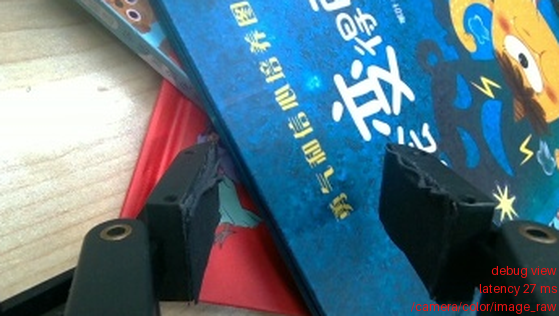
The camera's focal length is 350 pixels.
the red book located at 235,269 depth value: 10.6 centimetres
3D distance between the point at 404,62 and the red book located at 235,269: 10.8 centimetres
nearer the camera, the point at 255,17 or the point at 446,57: the point at 255,17
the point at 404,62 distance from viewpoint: 14.9 centimetres
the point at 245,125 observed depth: 9.4 centimetres
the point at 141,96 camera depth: 11.4 centimetres
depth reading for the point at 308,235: 10.0 centimetres
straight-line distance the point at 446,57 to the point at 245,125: 12.3 centimetres
